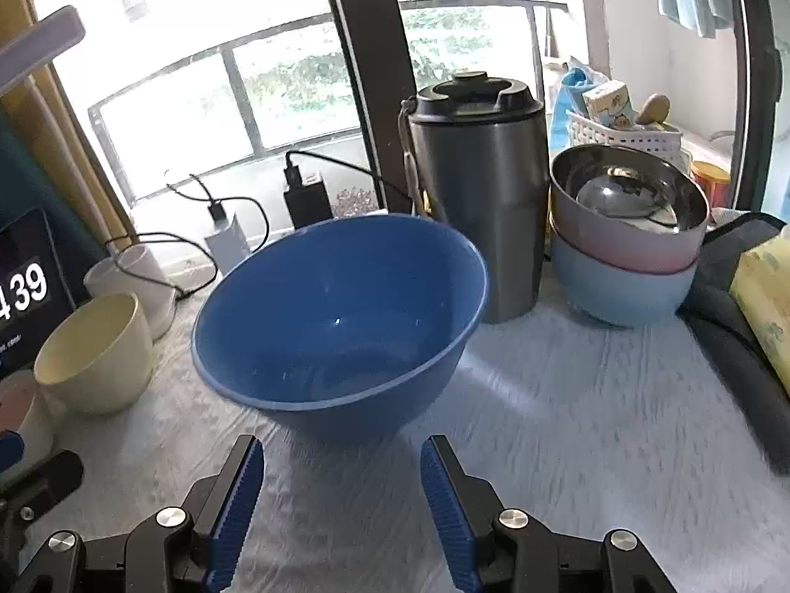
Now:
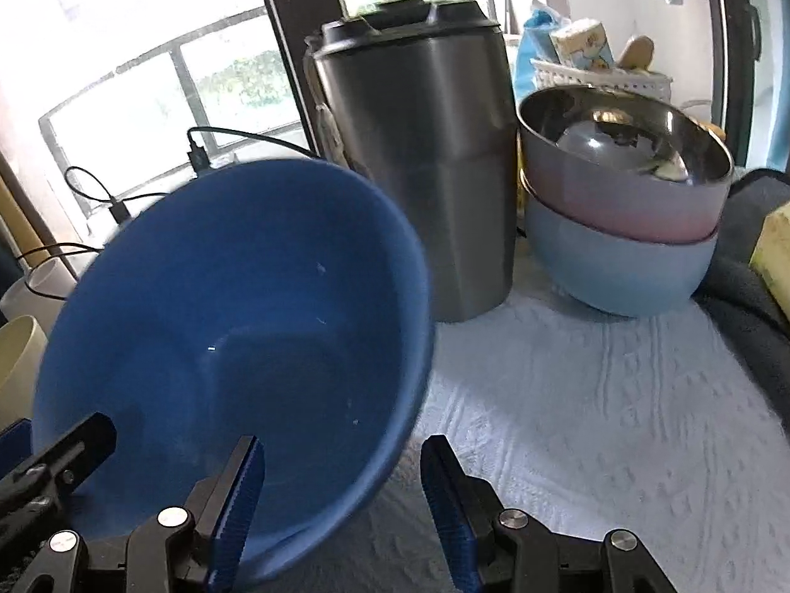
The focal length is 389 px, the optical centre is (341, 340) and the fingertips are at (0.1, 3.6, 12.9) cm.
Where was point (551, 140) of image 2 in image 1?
[572, 196]
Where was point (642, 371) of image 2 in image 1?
[631, 367]
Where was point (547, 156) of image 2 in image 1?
[569, 206]
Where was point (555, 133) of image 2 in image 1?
[578, 184]
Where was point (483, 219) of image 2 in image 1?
[521, 248]
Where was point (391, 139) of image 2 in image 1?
[461, 190]
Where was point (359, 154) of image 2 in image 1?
[437, 198]
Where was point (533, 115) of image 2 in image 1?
[562, 170]
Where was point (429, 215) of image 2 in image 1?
[482, 244]
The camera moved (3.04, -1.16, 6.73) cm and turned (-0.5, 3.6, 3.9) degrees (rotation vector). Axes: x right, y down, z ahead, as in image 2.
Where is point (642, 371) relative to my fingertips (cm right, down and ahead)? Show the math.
Same point in image 1: (631, 367)
Lens distortion: too large to triangulate
Estimated depth ≈ 15.4 cm
Right of the camera ≈ 15.3 cm
Down from the camera ≈ 1.6 cm
Offset = (right, down, depth) - fingertips = (15.3, 1.6, 15.4) - (0.1, 3.6, 12.9) = (15.2, -2.0, 2.5) cm
Between the fingers? no
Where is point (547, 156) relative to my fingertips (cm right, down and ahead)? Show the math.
Same point in image 1: (569, 206)
Lens distortion: noticeable, but triangulation still works here
With the camera's turn undone = (569, 206) rotated by (0.5, -3.6, -3.9) degrees = (529, 193)
Disparity in y = 193 - 156 = 37 px
Pixels from centre = 193 - 340 = -147 px
Depth = (focal length * move down - pixels from centre * move ahead) / disparity = (389 * (-1.16) - (-147) * 6.73) / 37 = (-451.24 - (-989.31)) / 37 = 538.07 / 37 = 14.5 cm
Right of the camera ≈ 9.4 cm
Down from the camera ≈ -8.4 cm
Offset = (right, down, depth) - fingertips = (9.4, -8.4, 14.5) - (0.1, 3.6, 12.9) = (9.3, -12.0, 1.6) cm
Between the fingers? no
